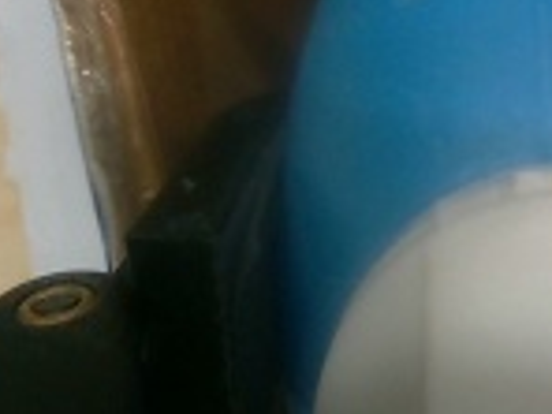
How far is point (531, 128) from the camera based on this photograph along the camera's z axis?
69mm

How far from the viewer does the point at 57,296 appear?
0.260ft

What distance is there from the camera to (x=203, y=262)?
7.4 cm

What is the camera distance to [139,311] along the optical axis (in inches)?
3.05

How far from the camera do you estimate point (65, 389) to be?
6.7 cm

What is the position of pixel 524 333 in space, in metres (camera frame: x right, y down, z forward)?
(0.018, 0.009, 0.057)

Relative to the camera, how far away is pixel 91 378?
0.068 metres

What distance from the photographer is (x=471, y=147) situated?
0.070 m

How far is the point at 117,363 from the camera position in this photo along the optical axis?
0.227ft

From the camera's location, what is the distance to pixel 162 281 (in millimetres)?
76

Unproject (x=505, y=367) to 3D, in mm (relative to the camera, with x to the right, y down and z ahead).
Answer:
(16, 11, 56)

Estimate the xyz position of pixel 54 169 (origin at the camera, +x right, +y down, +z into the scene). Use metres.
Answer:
(-0.073, -0.014, 0.298)
